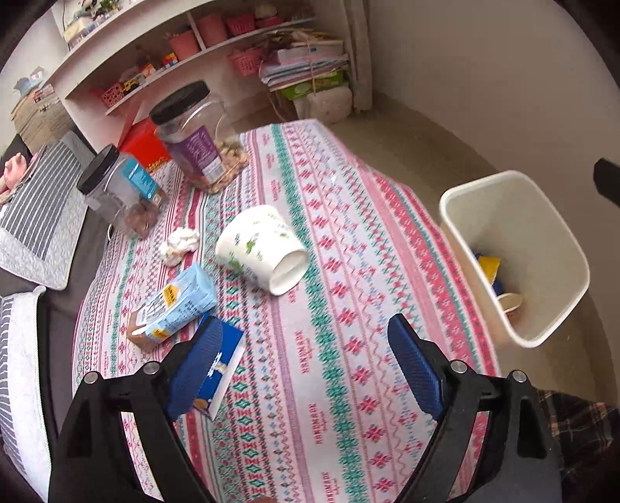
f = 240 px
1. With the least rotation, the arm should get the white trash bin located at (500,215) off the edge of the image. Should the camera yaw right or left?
Left
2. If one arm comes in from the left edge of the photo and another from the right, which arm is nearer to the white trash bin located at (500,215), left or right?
Right
